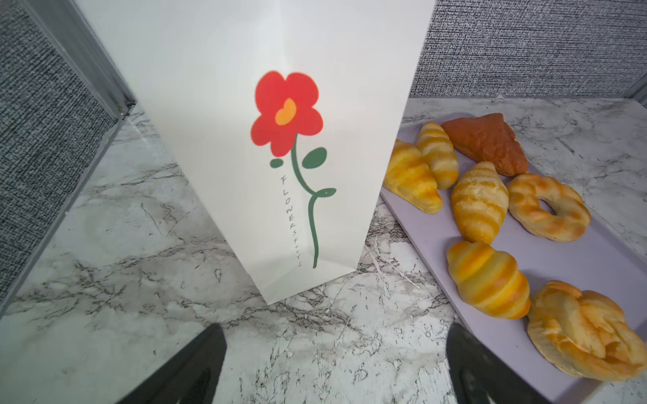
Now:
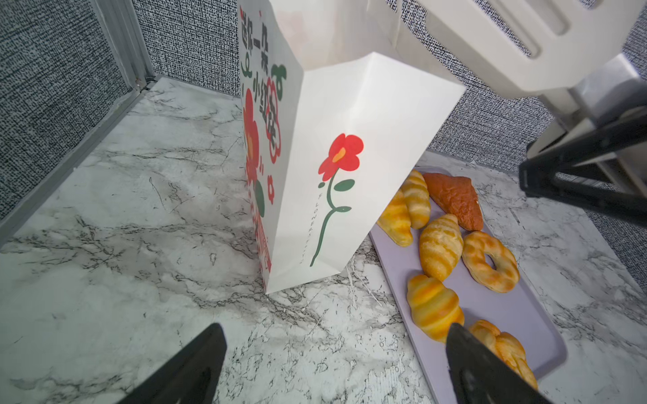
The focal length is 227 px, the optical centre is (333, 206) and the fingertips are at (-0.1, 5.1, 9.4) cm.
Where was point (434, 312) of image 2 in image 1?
[487, 284]
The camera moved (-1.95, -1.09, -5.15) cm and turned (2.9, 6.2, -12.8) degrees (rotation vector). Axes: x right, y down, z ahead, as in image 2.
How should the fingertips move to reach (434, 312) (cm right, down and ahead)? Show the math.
Match in image 1: (487, 284)
Lens distortion: small
Without the rotation = (487, 284) rotated by (-2.9, -6.2, 12.8) degrees = (436, 320)
Shift in y = 320 − 312 = 8 px, too small to triangulate
Depth by eye ≈ 30.0 cm
Right of the camera ≈ 13.4 cm
Down from the camera ≈ 13.1 cm
Offset = (right, down, depth) − fingertips = (13.4, 13.1, 30.0) − (-0.1, 5.1, 9.4) = (13.5, 8.0, 20.6) cm
Between the fingers? no
